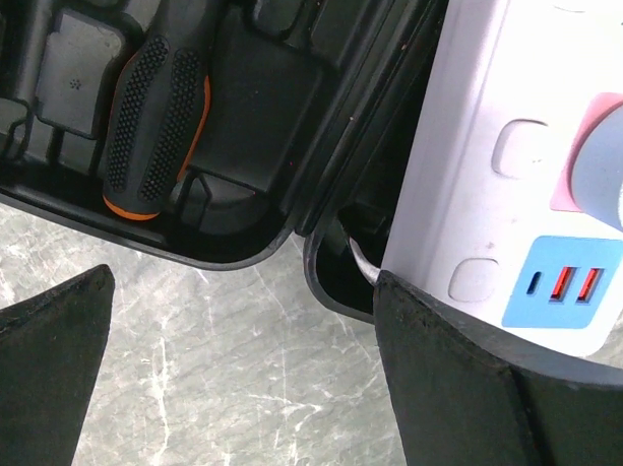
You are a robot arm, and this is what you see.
To bring the tool in line with the light blue socket block located at x=557, y=252, nudge it right.
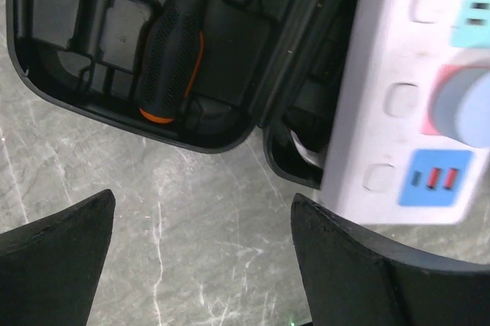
To bring the tool in line with the light blue socket block located at x=429, y=158, nudge it right.
